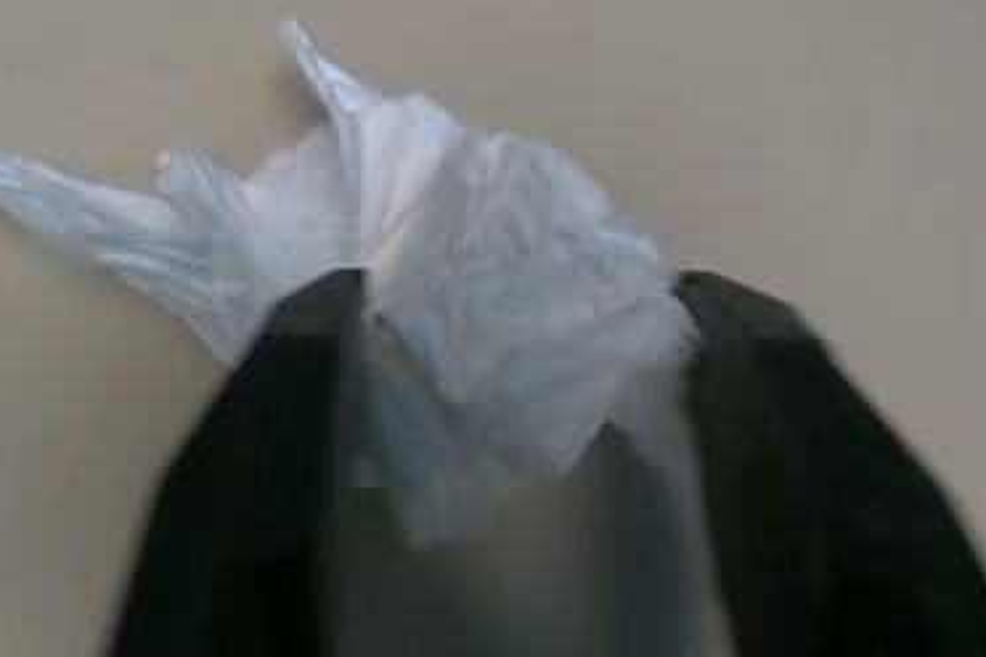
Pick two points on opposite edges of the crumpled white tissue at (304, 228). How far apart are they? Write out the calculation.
Real size ≈ 4.2 cm
Endpoints: (209, 351), (407, 96)
Size in pixels = √((407 - 209)² + (351 - 96)²) = 323 px
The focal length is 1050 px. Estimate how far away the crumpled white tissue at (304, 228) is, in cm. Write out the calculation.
Depth = focal length · real size / size in pixels = 1050 · 4.2 / 323 = 13.7 cm
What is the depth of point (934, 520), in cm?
7.5
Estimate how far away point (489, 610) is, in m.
0.13
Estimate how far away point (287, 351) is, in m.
0.10
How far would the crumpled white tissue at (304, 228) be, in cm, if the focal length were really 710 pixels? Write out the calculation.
Depth = focal length · real size / size in pixels = 710 · 4.2 / 323 = 9.2 cm
